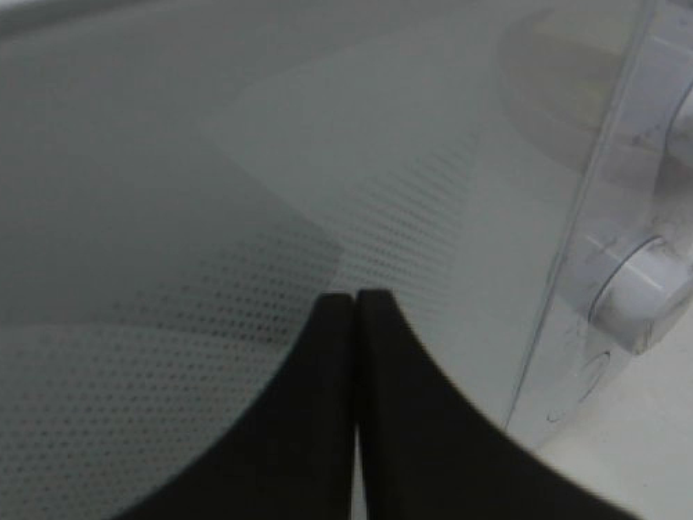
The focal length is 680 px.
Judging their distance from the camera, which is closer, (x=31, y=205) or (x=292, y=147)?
(x=31, y=205)

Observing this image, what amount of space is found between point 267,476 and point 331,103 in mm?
55

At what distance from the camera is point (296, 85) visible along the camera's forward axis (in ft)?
0.311

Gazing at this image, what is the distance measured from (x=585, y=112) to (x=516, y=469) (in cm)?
10.4

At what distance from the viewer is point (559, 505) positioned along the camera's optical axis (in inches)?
2.43

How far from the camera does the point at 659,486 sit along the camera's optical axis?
28.5 cm

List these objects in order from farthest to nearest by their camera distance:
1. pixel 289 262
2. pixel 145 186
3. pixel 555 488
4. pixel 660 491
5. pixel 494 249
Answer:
pixel 660 491 → pixel 494 249 → pixel 289 262 → pixel 145 186 → pixel 555 488

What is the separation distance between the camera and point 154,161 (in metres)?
0.087

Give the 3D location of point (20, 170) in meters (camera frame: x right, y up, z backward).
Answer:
(-0.037, 0.010, -0.078)

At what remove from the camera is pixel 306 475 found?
69mm

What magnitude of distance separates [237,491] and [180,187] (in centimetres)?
4.3

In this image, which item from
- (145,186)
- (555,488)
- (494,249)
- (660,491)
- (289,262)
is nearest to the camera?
(555,488)

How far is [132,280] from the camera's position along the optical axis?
9.7cm

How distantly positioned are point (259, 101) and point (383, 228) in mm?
43

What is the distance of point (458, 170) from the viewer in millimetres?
133

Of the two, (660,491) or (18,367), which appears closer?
(18,367)

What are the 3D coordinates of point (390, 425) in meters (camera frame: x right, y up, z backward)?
(0.005, -0.019, -0.079)

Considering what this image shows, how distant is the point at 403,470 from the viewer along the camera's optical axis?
0.069 m

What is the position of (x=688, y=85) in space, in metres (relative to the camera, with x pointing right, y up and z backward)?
(0.085, 0.043, -0.168)

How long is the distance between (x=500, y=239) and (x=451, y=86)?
54 millimetres

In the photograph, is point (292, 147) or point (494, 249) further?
point (494, 249)

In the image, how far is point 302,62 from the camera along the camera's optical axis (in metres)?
0.093

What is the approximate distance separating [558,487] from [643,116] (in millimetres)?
128
